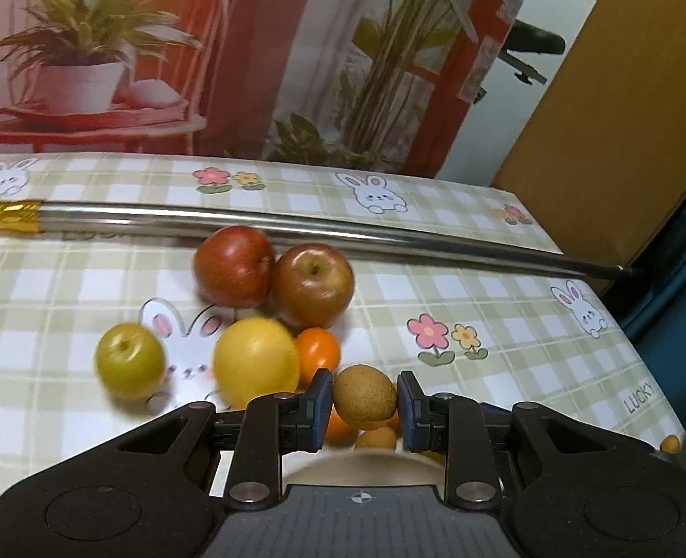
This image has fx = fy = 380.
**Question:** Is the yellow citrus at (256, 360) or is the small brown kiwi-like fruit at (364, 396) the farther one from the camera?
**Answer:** the yellow citrus

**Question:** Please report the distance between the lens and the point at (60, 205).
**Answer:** about 255 mm

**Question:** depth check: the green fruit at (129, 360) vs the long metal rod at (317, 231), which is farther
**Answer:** the long metal rod

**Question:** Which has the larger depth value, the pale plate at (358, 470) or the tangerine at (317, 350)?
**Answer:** the tangerine

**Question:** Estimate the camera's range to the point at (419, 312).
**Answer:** about 342 mm

